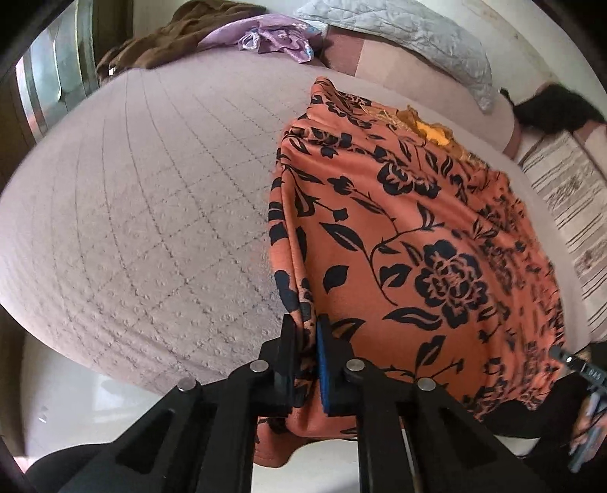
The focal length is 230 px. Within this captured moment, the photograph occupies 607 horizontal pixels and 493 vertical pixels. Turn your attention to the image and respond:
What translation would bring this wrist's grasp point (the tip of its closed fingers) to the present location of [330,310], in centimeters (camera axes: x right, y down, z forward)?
(1.6, -0.5, 0.2)

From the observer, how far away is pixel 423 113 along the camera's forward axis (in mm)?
449

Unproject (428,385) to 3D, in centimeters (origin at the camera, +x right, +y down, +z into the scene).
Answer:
(4.3, 4.3, 6.3)

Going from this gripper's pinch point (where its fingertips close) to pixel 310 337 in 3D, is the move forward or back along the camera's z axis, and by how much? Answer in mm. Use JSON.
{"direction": "back", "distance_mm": 22}

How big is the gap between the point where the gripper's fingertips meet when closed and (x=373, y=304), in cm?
4.6

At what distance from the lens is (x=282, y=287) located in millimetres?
124

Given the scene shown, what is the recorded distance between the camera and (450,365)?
0.413ft

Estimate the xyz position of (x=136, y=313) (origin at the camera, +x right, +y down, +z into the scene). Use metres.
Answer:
(-0.113, 0.037, 0.126)

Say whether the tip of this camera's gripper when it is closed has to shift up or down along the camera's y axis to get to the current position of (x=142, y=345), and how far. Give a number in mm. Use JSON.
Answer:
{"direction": "down", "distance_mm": 22}

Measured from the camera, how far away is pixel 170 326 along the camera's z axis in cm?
12.9

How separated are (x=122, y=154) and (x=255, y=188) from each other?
6.89 inches

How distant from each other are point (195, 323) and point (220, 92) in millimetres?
345

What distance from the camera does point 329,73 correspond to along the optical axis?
0.430 m

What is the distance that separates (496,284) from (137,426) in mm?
248

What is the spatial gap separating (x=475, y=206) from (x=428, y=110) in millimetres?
479

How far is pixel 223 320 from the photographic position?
0.140 m

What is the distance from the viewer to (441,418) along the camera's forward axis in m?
0.049

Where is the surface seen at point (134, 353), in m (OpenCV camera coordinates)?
(-0.111, 0.061, 0.114)

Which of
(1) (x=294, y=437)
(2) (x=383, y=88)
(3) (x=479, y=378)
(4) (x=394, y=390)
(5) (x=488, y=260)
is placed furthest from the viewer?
(2) (x=383, y=88)

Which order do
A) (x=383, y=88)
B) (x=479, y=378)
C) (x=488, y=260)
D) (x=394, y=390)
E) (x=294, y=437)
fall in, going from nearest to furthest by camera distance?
(x=394, y=390), (x=294, y=437), (x=479, y=378), (x=488, y=260), (x=383, y=88)

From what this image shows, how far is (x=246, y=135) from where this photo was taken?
9.11 inches

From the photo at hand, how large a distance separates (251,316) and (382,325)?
3.27 inches

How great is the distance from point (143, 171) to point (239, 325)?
18.0 cm

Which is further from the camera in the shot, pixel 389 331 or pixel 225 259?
pixel 225 259

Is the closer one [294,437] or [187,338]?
[294,437]

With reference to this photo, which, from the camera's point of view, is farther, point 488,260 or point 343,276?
point 488,260

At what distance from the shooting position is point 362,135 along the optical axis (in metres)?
0.209
